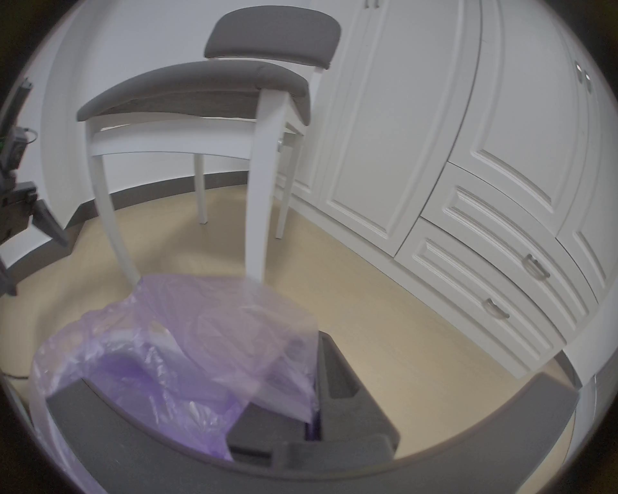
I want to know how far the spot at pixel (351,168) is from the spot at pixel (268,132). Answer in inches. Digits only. 20.3
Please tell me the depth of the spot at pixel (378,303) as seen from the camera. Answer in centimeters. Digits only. 49.9
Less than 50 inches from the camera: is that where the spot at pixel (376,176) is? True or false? true
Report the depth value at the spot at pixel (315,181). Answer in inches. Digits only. 28.1
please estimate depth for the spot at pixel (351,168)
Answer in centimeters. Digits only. 57.7
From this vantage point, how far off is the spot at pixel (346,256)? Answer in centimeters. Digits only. 66.5
